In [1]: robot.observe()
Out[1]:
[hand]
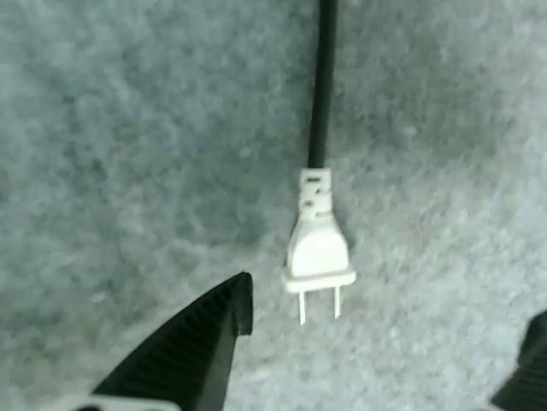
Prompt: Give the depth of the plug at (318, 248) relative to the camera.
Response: 133 millimetres

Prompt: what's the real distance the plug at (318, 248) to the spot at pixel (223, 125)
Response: 52 millimetres

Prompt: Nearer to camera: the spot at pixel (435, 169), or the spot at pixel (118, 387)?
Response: the spot at pixel (118, 387)

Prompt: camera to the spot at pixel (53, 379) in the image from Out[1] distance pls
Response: 131 millimetres

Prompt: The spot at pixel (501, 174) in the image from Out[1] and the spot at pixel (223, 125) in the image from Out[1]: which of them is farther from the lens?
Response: the spot at pixel (501, 174) in the image from Out[1]

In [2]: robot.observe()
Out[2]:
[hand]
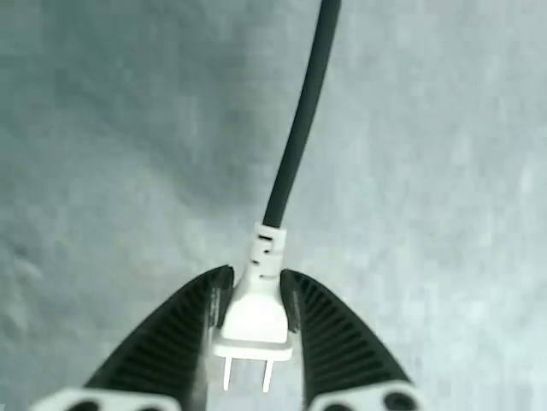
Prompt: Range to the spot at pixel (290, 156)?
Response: 109 millimetres

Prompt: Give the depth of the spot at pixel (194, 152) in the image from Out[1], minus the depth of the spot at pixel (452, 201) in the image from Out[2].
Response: -33 millimetres

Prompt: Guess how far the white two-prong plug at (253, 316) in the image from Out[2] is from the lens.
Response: 112 millimetres

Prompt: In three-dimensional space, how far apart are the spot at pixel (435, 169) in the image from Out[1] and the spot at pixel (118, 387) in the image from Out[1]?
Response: 121 millimetres

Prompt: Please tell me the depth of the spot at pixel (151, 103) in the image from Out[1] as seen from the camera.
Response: 115 millimetres

